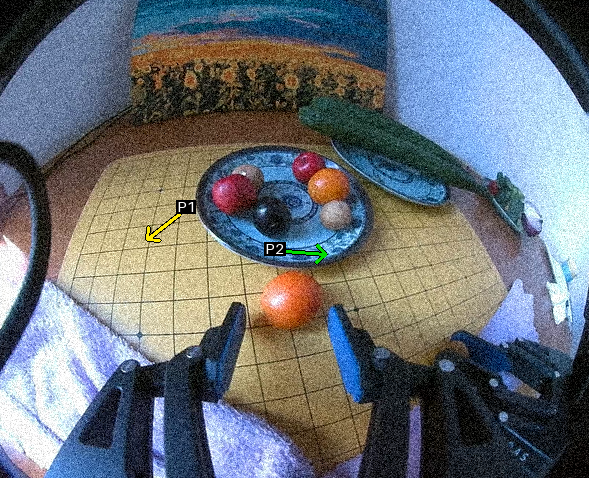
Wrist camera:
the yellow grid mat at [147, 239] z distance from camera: 15 centimeters
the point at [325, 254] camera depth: 16 centimeters
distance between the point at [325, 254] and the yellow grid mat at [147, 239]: 13 centimeters
